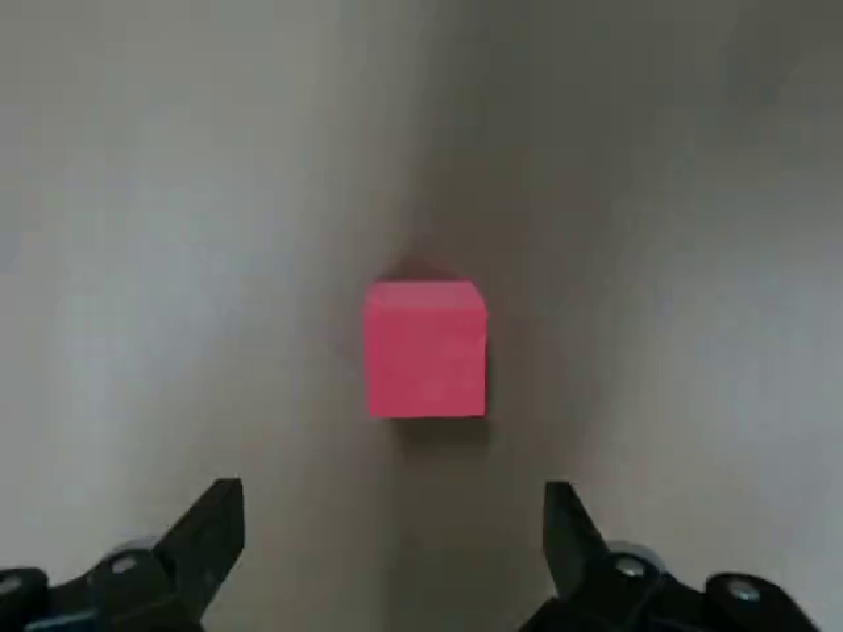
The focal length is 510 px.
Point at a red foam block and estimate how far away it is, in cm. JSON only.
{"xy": [424, 349], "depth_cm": 25.2}
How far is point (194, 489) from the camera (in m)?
0.339
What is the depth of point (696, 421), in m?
0.334
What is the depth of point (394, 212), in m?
0.291
